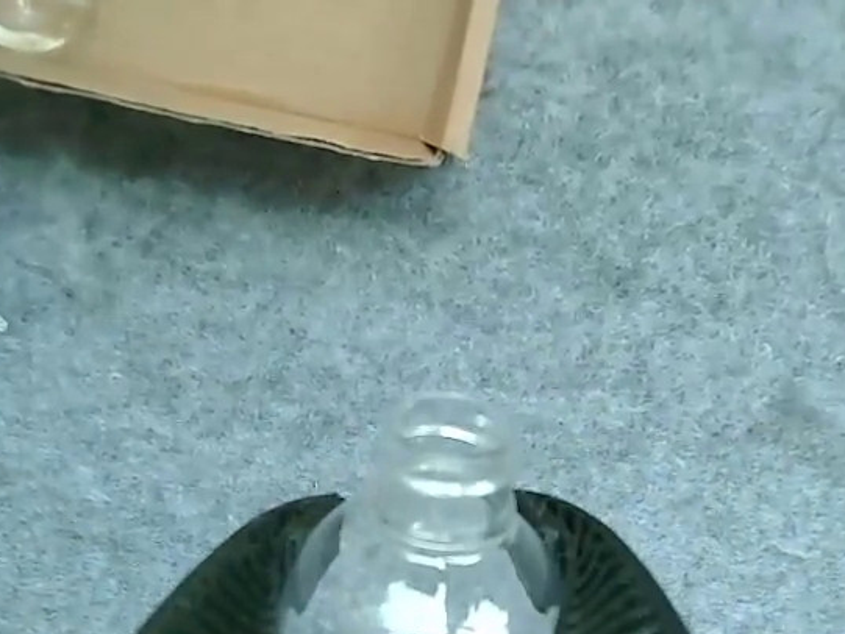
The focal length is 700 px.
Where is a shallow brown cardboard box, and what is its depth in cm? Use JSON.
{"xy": [374, 78], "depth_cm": 18.5}
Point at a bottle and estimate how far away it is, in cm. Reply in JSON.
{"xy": [35, 27], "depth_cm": 18.2}
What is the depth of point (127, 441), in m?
0.224
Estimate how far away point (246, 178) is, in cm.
19.7
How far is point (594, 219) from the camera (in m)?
0.200
